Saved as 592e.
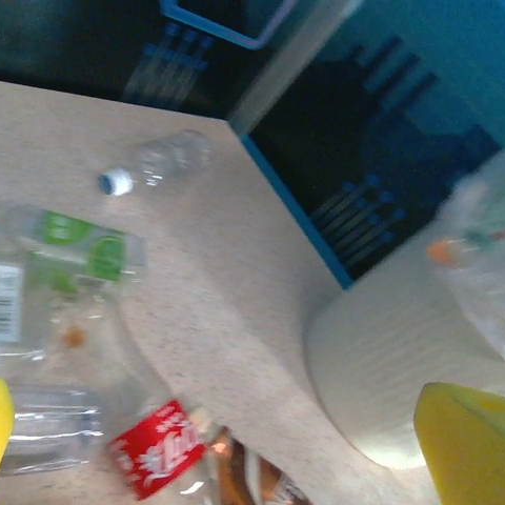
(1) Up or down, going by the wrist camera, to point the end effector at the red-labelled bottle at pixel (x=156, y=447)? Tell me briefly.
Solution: Move down in the image.
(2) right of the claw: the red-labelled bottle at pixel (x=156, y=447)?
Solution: Nope.
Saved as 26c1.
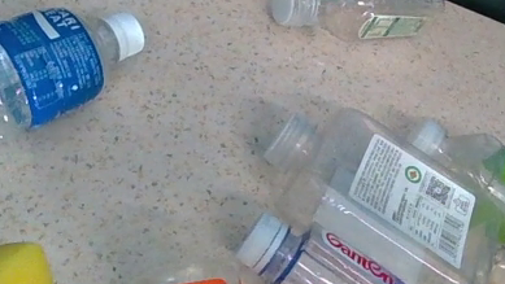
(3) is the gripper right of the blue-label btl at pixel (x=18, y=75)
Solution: Yep.
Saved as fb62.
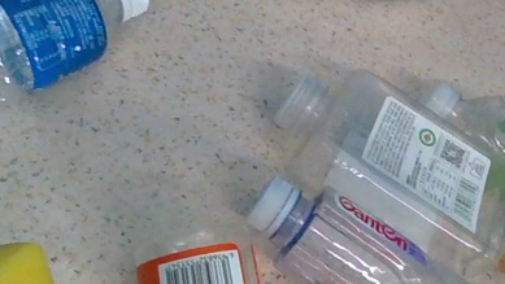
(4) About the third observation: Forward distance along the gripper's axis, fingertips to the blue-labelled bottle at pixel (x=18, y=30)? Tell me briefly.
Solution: The blue-labelled bottle at pixel (x=18, y=30): 7 inches.
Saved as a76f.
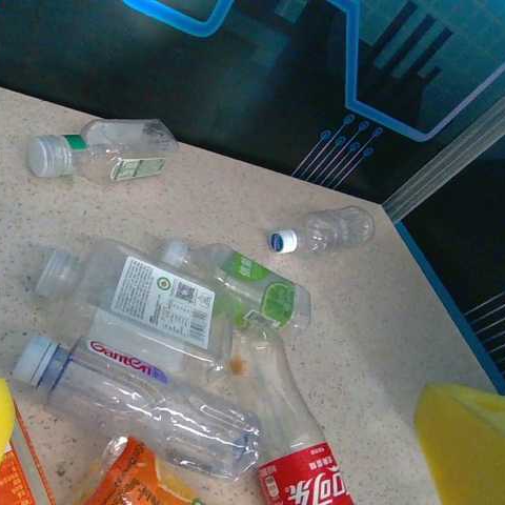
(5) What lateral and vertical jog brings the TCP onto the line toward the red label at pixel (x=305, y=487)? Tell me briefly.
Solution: Jog 3 inches to the right and 8 inches down.
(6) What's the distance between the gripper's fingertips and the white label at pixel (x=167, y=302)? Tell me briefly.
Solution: It's 10 inches.
